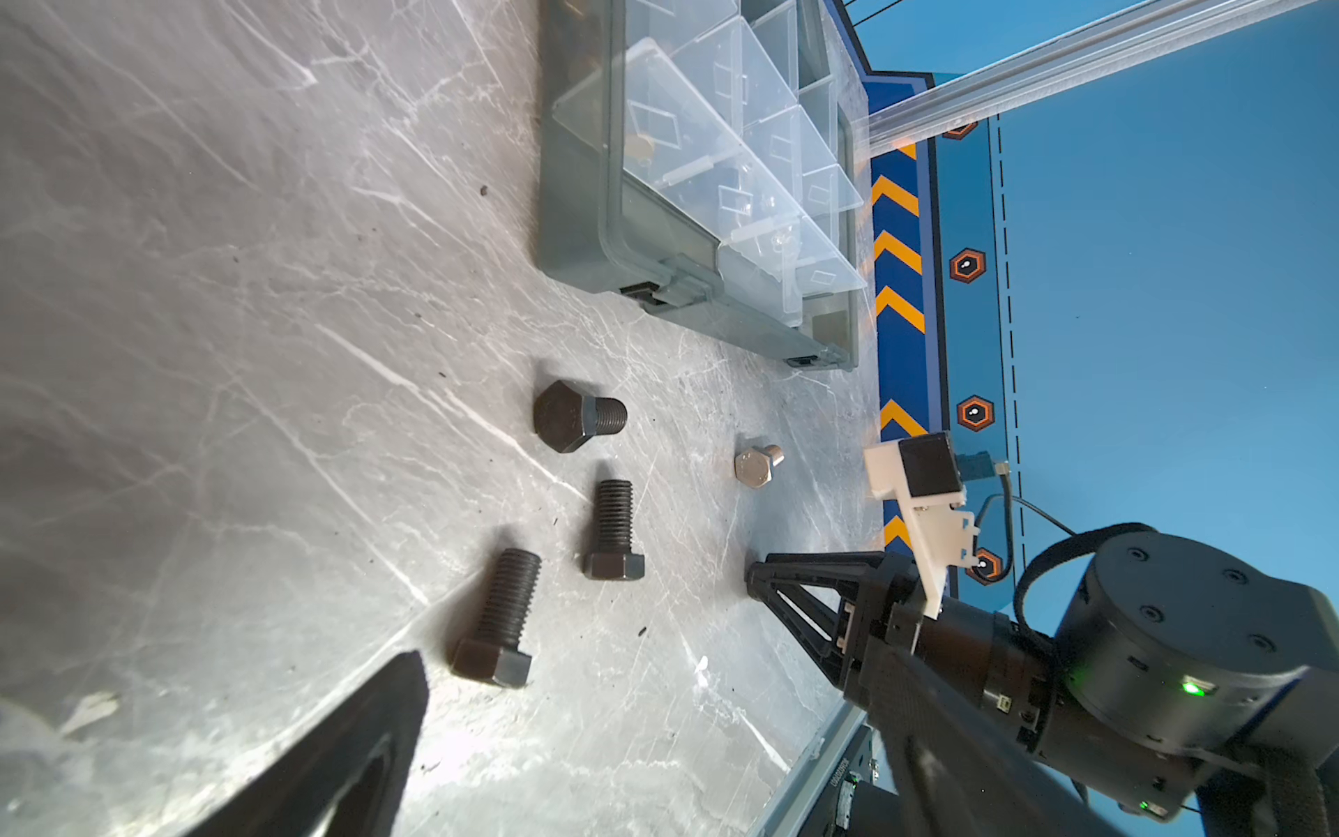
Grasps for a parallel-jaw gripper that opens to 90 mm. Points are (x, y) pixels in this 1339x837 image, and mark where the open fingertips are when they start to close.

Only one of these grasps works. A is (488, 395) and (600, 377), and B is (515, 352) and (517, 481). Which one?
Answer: A

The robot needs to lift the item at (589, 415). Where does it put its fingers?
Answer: [[515, 497], [587, 354]]

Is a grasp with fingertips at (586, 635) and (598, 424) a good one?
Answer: Yes

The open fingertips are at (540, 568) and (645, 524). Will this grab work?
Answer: Yes

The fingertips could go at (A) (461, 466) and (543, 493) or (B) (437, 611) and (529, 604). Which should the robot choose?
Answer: B

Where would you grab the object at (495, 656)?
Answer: [[432, 599], [532, 612]]

